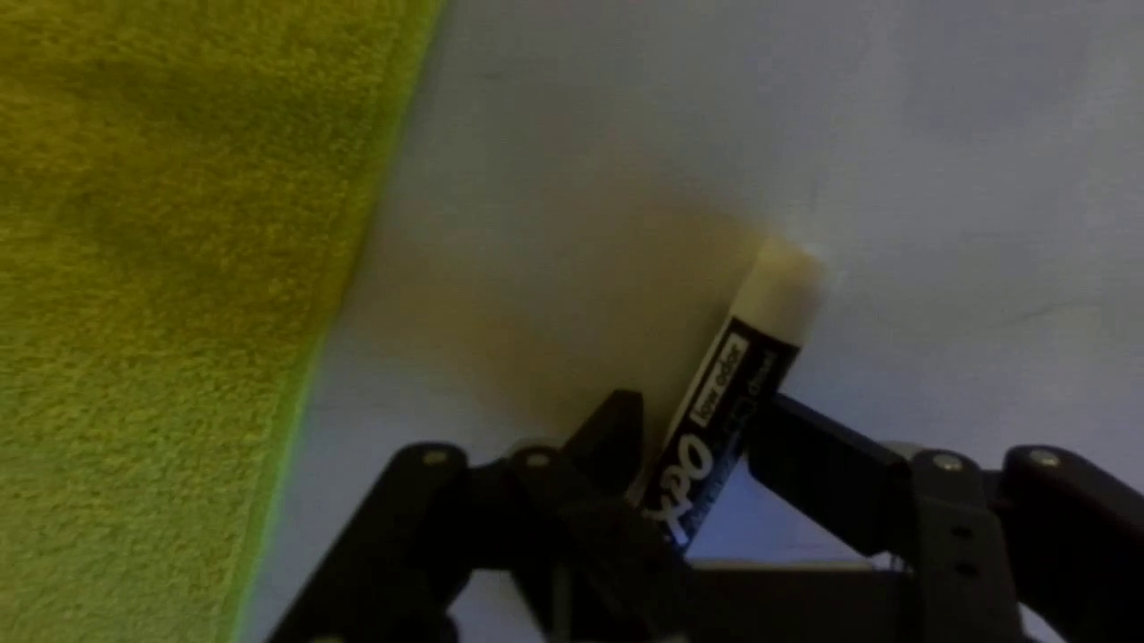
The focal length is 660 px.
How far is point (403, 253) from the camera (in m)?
0.15
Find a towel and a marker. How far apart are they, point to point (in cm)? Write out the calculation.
Towel: at (200, 114), depth ~ 14.5 cm
Marker: at (752, 351), depth ~ 13.7 cm
Gap in the image plane ~ 13.1 cm
Depth gap = 14.5 - 13.7 = 0.8 cm
Distance = sqrt(gap in the image plane**2 + depth gap**2) = sqrt(13.1**2 + 0.8**2) = 13.1 cm
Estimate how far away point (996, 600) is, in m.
0.08
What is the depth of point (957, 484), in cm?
11.3
